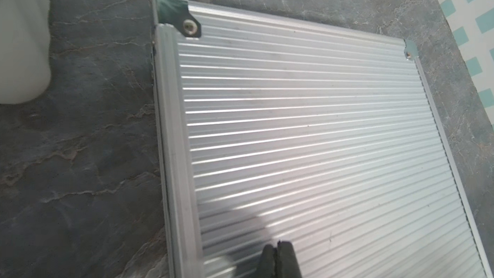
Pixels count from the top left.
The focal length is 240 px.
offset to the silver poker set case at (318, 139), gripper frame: 2.4 centimetres to the right; 2.3 centimetres up; 5.0 centimetres forward
